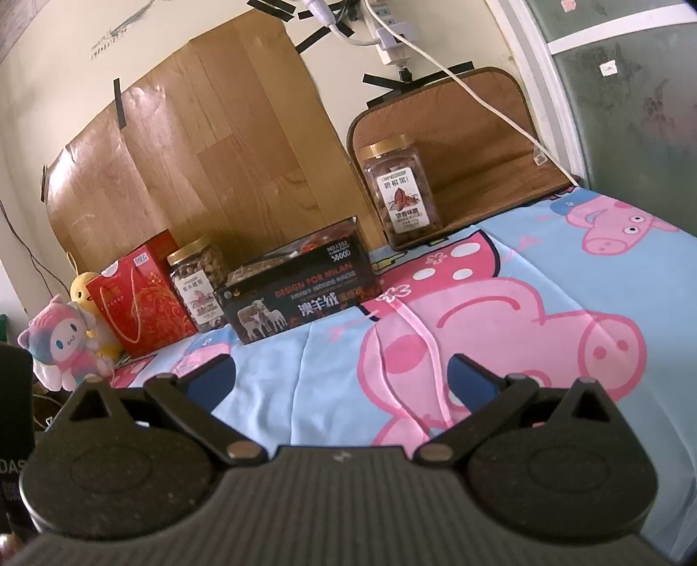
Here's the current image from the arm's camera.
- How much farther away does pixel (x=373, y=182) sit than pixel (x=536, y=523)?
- 47.0 cm
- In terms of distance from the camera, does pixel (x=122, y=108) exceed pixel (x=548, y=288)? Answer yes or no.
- yes
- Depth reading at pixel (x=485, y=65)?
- 49.7 cm
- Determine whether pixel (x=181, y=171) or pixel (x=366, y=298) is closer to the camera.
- pixel (x=366, y=298)
